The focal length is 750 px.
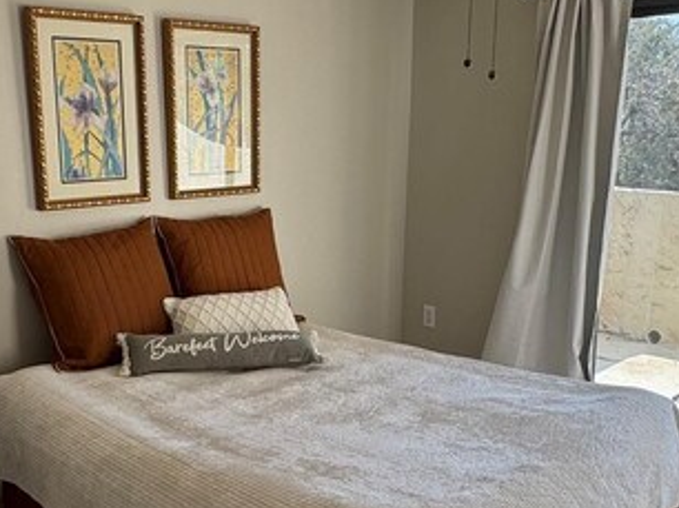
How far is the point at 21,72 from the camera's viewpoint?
9.49 feet

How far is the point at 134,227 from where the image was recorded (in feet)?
10.5

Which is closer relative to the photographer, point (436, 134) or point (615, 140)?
point (615, 140)

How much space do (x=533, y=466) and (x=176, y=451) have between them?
3.18 ft

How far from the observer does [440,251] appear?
4.41 metres

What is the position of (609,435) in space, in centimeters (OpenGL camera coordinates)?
(77, -53, -218)

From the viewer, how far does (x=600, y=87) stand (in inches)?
141

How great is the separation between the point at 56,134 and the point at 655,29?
106 inches

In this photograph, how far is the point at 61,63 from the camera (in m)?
2.97

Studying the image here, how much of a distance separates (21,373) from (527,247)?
2.45 metres

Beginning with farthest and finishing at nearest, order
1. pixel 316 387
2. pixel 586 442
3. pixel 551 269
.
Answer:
pixel 551 269 > pixel 316 387 > pixel 586 442

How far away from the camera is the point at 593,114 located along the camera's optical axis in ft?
11.7

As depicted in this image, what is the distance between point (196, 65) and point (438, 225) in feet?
5.56

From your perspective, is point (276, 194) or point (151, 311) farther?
point (276, 194)

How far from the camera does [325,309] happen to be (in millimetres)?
4201

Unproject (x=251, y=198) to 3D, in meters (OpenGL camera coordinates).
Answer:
(-0.44, 0.27, -3.76)

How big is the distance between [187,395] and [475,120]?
7.81 ft

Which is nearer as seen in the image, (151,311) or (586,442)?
(586,442)

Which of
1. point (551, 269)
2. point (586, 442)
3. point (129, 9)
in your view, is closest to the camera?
point (586, 442)

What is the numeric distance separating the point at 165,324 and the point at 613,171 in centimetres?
218

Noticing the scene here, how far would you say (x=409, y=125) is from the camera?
4.47 metres

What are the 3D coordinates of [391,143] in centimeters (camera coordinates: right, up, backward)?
(29, 63, -441)

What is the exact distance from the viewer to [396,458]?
2038 millimetres
